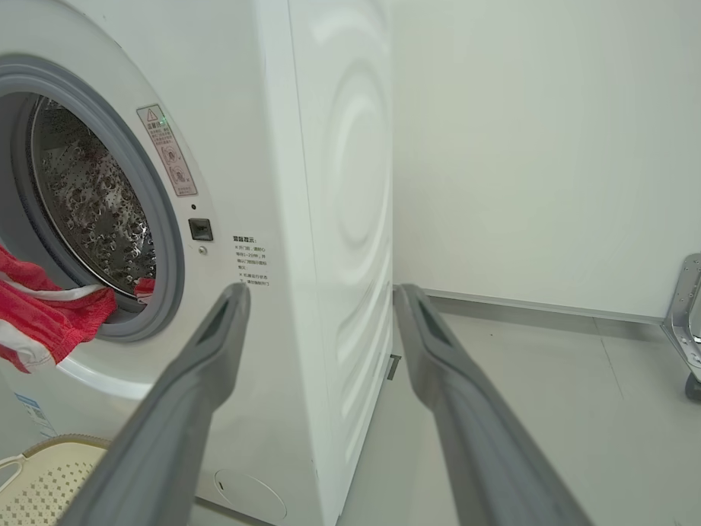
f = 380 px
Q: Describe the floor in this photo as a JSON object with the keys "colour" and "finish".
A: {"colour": "light grey", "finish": "smooth"}
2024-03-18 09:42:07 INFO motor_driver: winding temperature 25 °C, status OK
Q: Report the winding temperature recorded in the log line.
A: 25 °C
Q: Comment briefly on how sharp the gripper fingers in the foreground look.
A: Slightly blurred, with soft edges
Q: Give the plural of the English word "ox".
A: Oxen
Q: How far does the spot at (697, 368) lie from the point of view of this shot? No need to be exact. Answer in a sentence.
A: Relative to the camera, the spot at (697, 368) sits at a depth of 721 mm.
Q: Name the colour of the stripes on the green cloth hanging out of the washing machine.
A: The cloth hanging out is red, not green, and its stripes are white.
